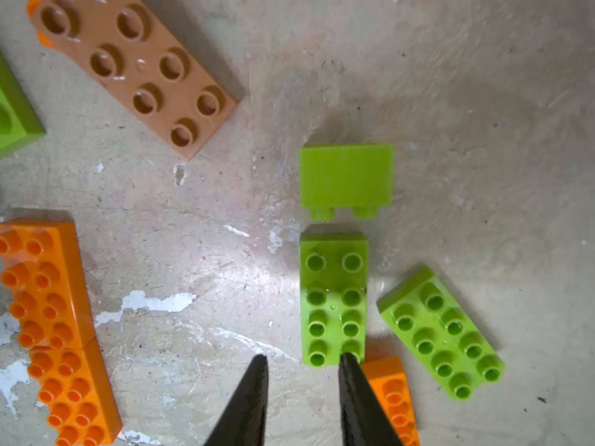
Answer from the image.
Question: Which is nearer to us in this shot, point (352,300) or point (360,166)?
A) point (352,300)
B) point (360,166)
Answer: B

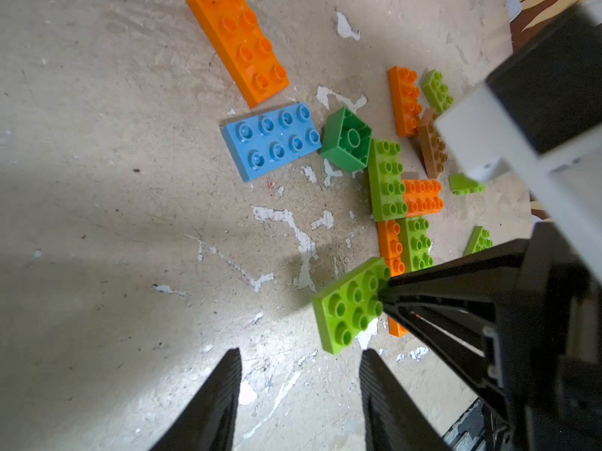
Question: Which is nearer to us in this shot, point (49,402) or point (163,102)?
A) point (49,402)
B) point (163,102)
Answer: A

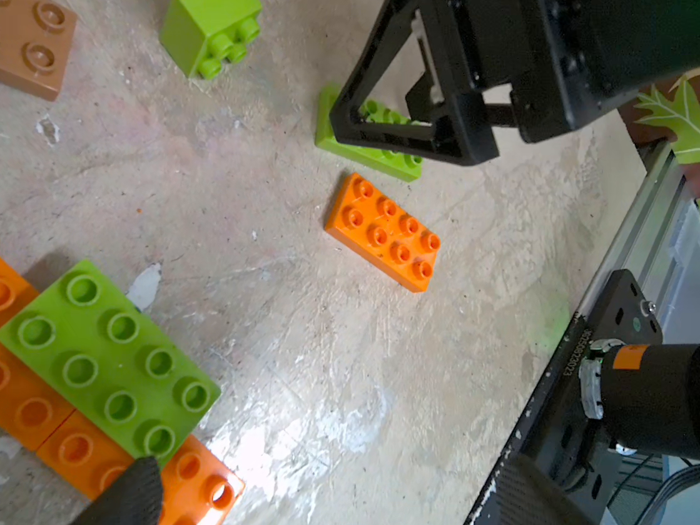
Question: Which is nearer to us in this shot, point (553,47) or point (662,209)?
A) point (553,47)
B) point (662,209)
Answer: A

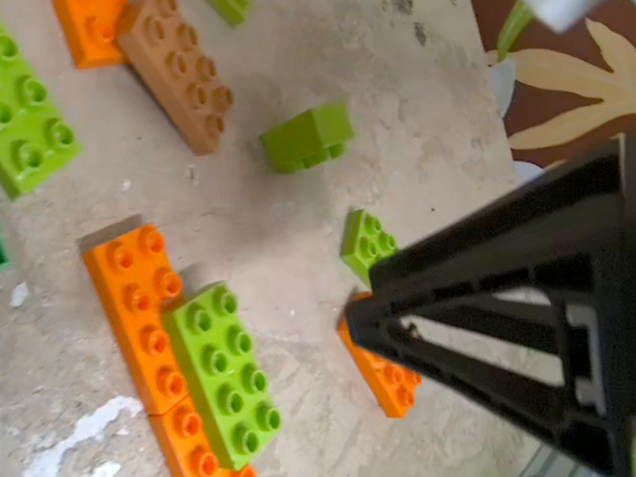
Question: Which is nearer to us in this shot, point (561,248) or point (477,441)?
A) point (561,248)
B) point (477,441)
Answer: A

